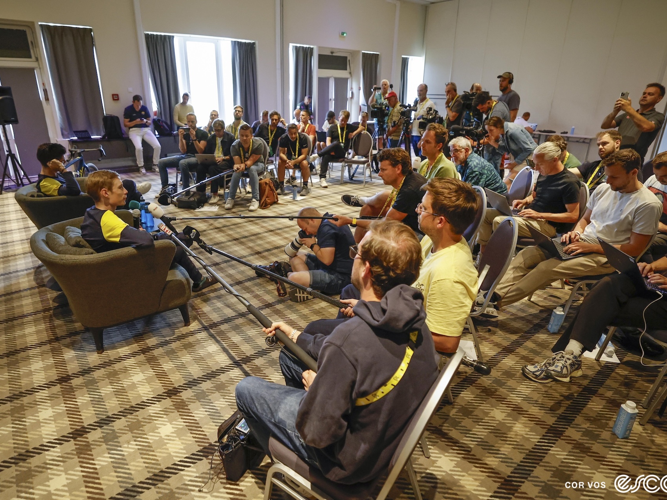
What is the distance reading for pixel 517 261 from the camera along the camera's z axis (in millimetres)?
2883

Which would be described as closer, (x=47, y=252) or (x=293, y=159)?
(x=47, y=252)

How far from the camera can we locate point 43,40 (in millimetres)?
6996

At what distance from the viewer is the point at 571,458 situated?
182 cm

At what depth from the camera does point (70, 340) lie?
2741mm

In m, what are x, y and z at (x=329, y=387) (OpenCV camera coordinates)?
(-0.01, 0.36, 1.05)

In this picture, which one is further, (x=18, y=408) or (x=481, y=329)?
(x=481, y=329)

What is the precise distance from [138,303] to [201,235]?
7.42 ft

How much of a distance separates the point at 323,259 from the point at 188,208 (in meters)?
3.61

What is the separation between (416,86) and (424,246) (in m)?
11.5

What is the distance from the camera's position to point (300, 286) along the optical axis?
204cm

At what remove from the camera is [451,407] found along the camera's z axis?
2.13 m

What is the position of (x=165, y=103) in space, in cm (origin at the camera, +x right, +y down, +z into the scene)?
(-345, -302, 831)

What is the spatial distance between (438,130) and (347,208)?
268cm

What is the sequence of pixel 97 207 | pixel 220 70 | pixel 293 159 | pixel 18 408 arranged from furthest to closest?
pixel 220 70 → pixel 293 159 → pixel 97 207 → pixel 18 408

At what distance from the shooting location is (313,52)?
9846 mm

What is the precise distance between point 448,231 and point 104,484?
1.84m

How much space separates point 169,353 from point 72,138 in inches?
261

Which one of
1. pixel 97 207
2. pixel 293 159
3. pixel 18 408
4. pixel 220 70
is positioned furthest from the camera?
pixel 220 70

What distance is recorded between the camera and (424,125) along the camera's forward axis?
7134 millimetres

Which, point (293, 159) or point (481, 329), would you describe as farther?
point (293, 159)

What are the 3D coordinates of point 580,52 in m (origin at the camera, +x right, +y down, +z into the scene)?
(5.31, -4.23, 8.38)

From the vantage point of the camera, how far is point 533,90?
9.34 metres
